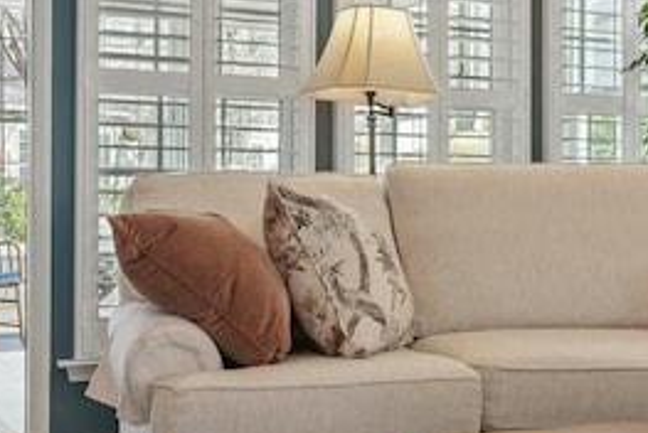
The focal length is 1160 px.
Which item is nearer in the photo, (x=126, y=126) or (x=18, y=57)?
(x=126, y=126)

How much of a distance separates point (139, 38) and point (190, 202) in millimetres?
1104

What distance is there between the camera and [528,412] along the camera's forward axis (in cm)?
269

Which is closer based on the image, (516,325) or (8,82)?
(516,325)

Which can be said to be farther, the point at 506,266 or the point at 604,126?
the point at 604,126

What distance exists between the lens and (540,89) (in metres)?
4.77

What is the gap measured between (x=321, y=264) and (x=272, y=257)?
0.43 ft

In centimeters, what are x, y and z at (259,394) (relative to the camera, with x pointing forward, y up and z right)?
(245, -37, -13)

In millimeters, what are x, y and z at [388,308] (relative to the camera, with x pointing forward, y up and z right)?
(2895, -231, 161)

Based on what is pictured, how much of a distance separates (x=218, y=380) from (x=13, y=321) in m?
6.22

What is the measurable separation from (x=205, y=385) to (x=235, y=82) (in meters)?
1.98

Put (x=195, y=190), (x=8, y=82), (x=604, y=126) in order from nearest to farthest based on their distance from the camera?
1. (x=195, y=190)
2. (x=604, y=126)
3. (x=8, y=82)

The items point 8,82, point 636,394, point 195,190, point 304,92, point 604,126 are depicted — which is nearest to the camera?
point 636,394

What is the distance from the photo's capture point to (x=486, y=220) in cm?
341

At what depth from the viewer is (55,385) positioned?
13.1ft

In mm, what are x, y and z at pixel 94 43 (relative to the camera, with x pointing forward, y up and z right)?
(4016, 591, -775)

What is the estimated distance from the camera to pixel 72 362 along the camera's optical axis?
3.98 metres

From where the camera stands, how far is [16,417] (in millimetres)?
5029

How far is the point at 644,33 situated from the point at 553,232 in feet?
5.98

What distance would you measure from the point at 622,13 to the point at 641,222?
5.66 ft

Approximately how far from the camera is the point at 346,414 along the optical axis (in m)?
2.52

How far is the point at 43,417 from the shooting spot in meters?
3.97

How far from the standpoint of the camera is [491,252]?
11.1 feet
